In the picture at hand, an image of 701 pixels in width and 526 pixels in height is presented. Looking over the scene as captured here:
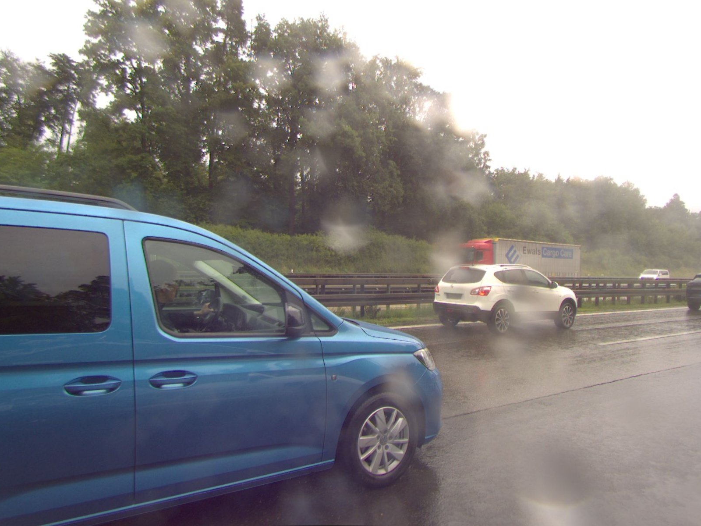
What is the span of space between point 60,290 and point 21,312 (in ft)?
0.58

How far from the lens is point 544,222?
7958cm

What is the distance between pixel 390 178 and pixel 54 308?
5139cm

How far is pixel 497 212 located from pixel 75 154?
219 ft

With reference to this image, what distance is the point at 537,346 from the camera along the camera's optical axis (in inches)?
430

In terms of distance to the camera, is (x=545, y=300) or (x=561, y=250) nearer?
(x=545, y=300)

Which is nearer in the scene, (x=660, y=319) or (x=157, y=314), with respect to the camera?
(x=157, y=314)

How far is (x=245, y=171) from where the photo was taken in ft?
134

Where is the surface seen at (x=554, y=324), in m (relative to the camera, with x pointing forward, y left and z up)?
(11.38, -5.25, -1.51)

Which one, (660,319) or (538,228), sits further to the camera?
(538,228)

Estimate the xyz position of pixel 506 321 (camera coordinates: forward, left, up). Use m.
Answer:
(10.13, -3.59, -1.30)

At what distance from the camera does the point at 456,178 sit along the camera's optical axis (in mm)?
62681

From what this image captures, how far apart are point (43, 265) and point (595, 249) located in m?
89.5

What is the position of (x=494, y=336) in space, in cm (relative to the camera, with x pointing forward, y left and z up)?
(993, -325, -160)

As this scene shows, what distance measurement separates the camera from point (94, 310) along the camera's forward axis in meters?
2.18

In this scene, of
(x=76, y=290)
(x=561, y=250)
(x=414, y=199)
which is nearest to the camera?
(x=76, y=290)

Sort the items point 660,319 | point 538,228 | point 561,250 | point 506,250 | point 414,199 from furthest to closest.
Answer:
1. point 538,228
2. point 414,199
3. point 561,250
4. point 506,250
5. point 660,319

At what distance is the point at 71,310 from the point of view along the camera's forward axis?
196 centimetres

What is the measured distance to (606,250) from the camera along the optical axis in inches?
3220

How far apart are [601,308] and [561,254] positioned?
3042cm

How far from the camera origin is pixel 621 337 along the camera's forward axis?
387 inches

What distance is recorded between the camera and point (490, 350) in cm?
983

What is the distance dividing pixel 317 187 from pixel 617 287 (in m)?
43.1
